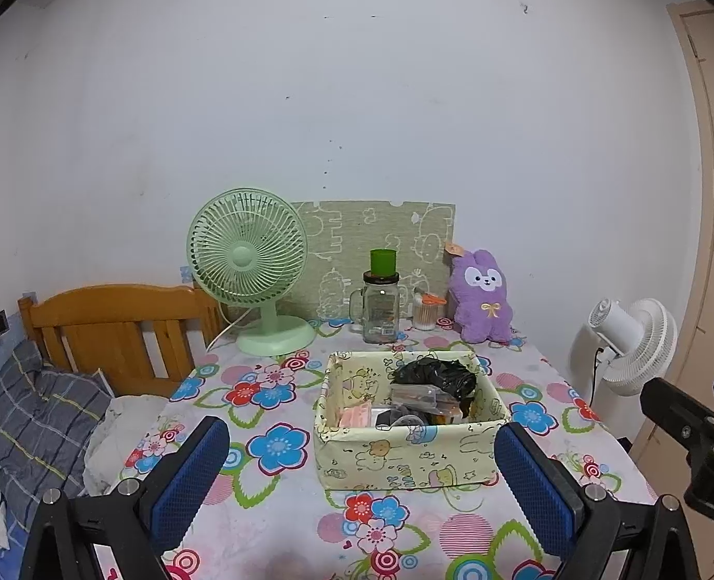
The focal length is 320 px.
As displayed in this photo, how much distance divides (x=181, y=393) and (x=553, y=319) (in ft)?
3.10

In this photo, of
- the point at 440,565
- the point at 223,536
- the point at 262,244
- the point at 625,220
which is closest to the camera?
the point at 440,565

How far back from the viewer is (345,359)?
0.41 metres

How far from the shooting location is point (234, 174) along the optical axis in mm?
687

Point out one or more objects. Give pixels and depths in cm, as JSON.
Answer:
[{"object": "crumpled black bag", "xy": [435, 376], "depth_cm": 35.2}, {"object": "small cotton-swab jar", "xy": [426, 314], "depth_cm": 70.6}, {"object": "white floor fan", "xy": [635, 345], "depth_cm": 60.4}, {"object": "purple plush rabbit", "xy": [483, 298], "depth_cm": 65.2}, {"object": "green desk fan", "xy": [253, 272], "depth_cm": 52.1}, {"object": "pale yellow fabric box", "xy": [409, 461], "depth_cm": 28.2}]

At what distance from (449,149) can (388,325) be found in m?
0.43

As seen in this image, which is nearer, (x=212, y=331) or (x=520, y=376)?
(x=520, y=376)

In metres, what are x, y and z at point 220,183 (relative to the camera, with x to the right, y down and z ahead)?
(-0.324, -0.264, 0.690)

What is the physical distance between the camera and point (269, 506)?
0.917 feet

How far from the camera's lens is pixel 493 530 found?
0.773 ft

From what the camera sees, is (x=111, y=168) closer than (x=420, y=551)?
No

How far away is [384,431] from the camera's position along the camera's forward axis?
268 millimetres

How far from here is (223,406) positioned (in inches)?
17.71

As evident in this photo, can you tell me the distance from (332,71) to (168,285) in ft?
2.22

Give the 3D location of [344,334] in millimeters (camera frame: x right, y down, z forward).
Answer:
(-29, 99, 704)

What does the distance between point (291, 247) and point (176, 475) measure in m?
0.48

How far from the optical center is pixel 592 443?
0.33 m

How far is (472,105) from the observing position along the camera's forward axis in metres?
0.64
